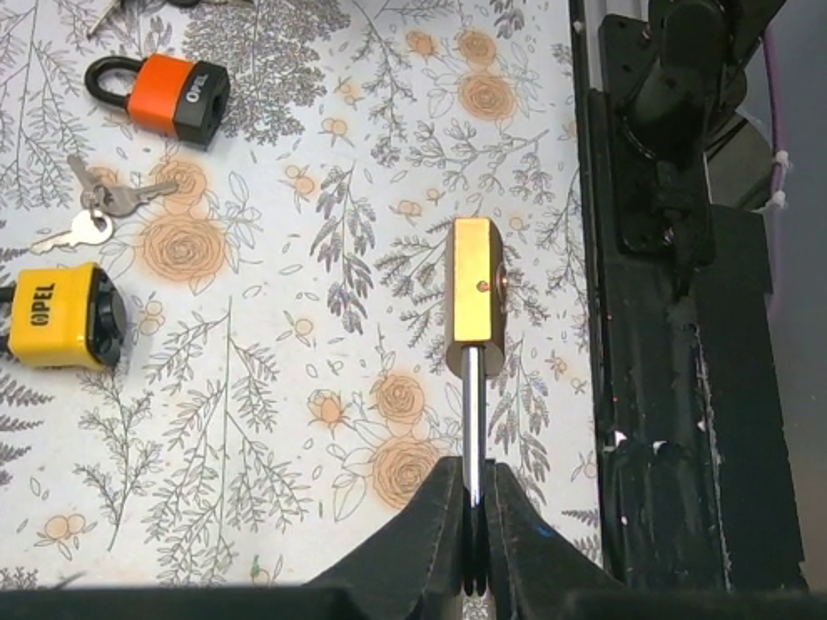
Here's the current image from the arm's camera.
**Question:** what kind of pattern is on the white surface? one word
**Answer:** Floral

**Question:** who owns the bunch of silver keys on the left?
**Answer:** Can't tell who owns the keys from a photo.

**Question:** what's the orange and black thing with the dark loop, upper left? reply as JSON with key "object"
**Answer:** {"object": "padlock"}

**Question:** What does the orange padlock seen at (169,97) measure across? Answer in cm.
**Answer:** Around 4.2 centimeters, I'd say.

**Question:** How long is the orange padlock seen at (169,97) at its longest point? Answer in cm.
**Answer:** I make the orange padlock seen at (169,97) about 7.5 centimeters.

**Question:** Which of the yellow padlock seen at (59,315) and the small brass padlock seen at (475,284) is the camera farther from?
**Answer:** My answer is the yellow padlock.

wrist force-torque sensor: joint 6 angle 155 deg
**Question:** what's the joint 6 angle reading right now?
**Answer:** Joint 6 is reading 155 deg.

